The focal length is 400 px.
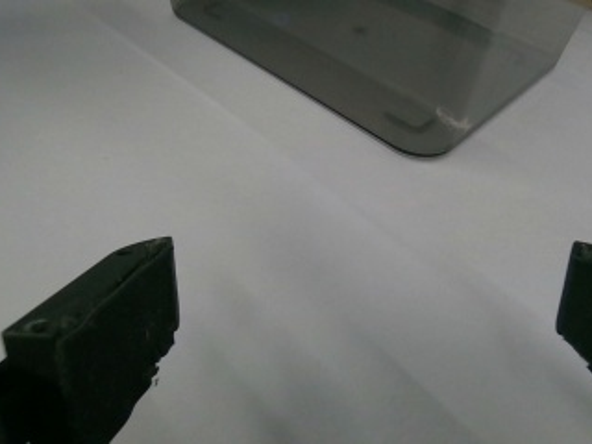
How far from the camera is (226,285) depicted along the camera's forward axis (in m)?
0.146

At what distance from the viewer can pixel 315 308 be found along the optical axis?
0.459 feet

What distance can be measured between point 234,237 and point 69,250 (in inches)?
2.40

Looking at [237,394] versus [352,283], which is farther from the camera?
[352,283]

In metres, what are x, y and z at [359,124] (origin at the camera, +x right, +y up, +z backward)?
(0.033, 0.050, -0.204)

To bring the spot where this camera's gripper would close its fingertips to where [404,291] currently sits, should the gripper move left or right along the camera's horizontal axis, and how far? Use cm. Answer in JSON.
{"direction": "right", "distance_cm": 2.2}

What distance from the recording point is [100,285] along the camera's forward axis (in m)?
0.068

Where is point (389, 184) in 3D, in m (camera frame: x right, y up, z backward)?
(0.042, 0.017, -0.179)

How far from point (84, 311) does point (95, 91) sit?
0.199m

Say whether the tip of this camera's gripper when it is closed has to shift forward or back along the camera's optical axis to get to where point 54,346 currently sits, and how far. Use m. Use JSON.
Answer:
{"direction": "back", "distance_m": 0.056}

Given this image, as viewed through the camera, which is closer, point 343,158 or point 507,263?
point 507,263

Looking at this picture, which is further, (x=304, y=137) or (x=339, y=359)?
(x=304, y=137)

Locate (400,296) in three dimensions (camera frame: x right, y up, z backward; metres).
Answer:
(0.038, -0.027, -0.142)

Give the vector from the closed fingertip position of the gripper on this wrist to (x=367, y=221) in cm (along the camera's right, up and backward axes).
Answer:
(1.2, 0.7, -5.4)

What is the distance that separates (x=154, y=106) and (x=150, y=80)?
0.083 ft

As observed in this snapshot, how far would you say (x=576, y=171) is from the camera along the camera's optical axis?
0.186 metres

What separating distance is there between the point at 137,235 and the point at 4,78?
0.148m

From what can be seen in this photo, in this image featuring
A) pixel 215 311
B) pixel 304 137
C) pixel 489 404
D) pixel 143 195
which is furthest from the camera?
pixel 304 137

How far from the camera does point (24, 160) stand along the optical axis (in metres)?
0.190

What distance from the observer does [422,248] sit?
15.6 centimetres

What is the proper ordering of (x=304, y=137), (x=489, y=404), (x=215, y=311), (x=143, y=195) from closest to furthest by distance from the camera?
(x=489, y=404) < (x=215, y=311) < (x=143, y=195) < (x=304, y=137)

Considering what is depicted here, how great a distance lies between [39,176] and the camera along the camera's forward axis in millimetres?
183

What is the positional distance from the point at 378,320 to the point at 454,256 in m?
0.043

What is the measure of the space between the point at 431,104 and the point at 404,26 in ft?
0.312

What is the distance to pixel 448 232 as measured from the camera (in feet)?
0.528

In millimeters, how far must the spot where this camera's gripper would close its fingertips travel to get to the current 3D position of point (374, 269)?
42

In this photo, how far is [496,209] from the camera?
16.9 cm
